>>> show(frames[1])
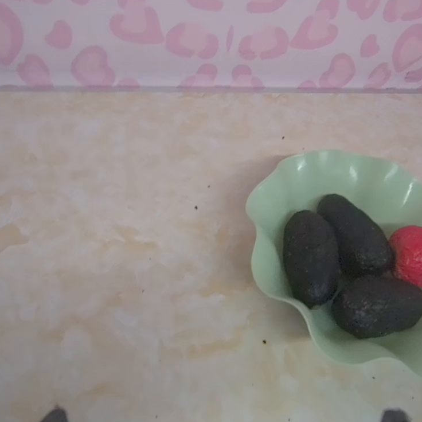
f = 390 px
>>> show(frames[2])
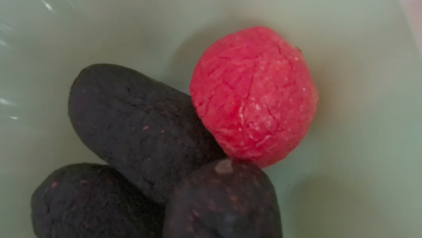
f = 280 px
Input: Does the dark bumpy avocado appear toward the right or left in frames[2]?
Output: left
